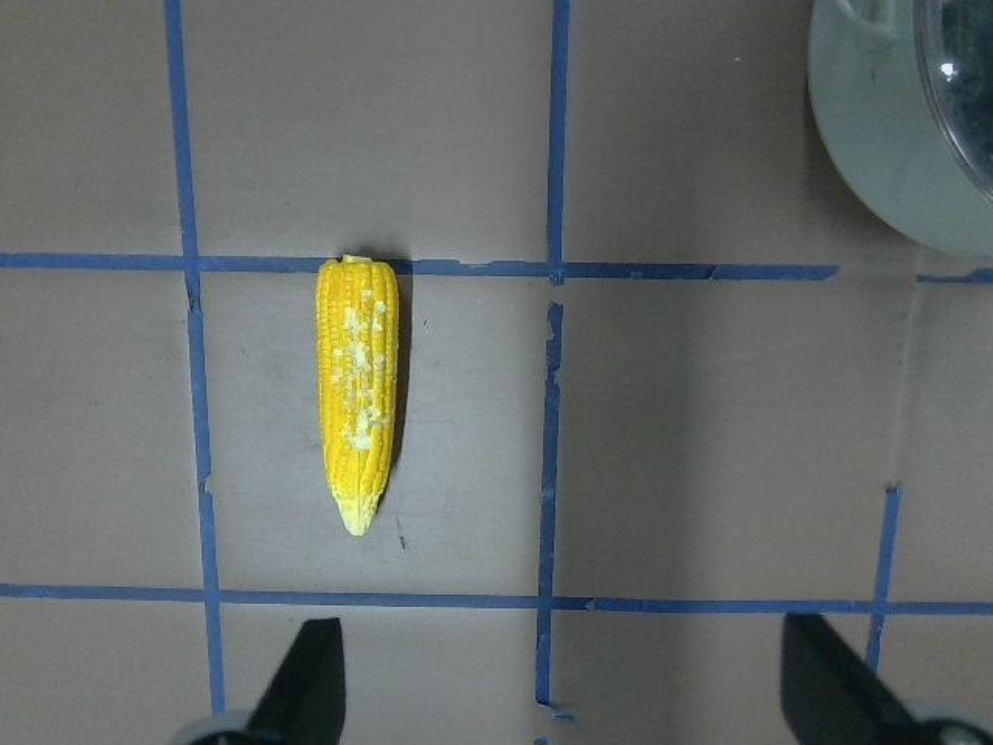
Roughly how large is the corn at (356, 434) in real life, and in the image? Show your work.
True size: about 18.7 cm
Edges: (356, 258), (356, 534)
Apparent size = 534 - 258 = 276 px
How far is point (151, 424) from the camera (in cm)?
50.2
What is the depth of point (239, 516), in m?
0.516
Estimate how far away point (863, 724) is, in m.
0.109
